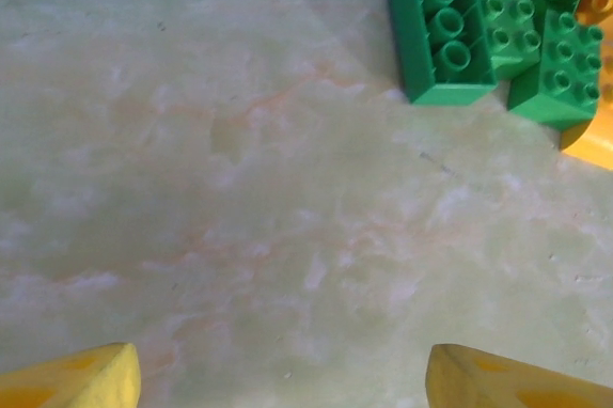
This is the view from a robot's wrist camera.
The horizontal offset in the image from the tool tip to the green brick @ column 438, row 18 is sixty-six millimetres to the right.
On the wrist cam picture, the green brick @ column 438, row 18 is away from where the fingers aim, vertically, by fifty-six millimetres up.
